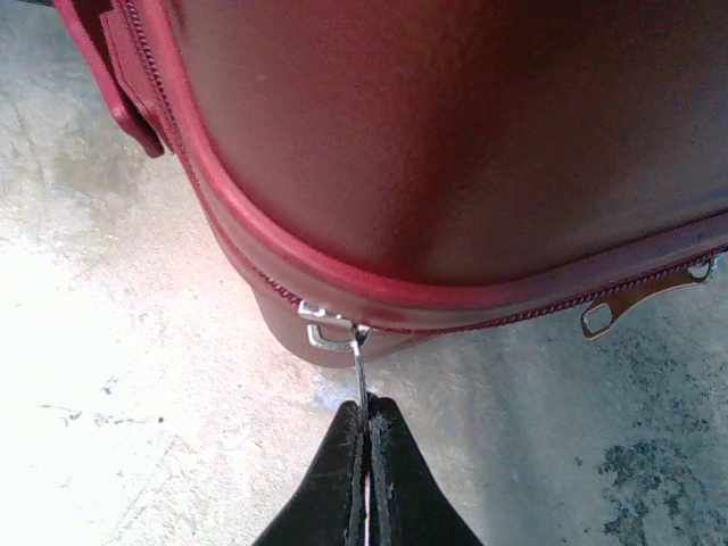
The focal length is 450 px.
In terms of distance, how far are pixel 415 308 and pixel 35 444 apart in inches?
7.10

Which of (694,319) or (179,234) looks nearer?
(179,234)

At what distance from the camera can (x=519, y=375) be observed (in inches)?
8.45

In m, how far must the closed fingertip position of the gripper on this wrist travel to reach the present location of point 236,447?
0.112

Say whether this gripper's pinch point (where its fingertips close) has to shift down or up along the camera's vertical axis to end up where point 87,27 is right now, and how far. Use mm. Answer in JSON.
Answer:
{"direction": "up", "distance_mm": 109}

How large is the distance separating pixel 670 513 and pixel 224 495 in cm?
20.0

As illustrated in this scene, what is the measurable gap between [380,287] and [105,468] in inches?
6.46

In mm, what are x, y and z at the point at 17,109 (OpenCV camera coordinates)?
(-173, -80, 221)

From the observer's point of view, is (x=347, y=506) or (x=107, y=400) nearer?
(x=347, y=506)

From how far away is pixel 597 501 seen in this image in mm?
200

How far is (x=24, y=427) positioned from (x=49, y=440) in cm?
1.1

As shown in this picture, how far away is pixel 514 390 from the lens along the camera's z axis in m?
0.212

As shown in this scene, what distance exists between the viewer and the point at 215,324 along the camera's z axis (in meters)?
0.200

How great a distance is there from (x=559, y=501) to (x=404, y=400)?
0.082m

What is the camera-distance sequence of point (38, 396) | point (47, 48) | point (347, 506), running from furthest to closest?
point (47, 48) > point (38, 396) > point (347, 506)

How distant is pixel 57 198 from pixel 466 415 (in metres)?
0.217

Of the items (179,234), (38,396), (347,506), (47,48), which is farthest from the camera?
(47,48)

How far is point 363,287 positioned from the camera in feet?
0.238

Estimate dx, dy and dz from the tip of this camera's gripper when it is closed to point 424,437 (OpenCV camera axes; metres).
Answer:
(0.026, 0.042, 0.102)

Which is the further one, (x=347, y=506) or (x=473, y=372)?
(x=473, y=372)

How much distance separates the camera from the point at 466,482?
0.194 metres

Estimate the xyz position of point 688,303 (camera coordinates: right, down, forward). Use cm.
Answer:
(18.0, 1.8, 24.5)

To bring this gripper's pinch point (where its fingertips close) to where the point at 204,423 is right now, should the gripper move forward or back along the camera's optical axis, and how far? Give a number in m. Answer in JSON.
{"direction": "forward", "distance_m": 0.090}

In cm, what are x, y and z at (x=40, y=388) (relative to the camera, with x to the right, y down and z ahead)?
(-13.2, 4.8, 18.0)

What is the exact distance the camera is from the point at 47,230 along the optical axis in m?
0.202

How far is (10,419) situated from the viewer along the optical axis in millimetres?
175

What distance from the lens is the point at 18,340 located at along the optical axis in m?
0.185
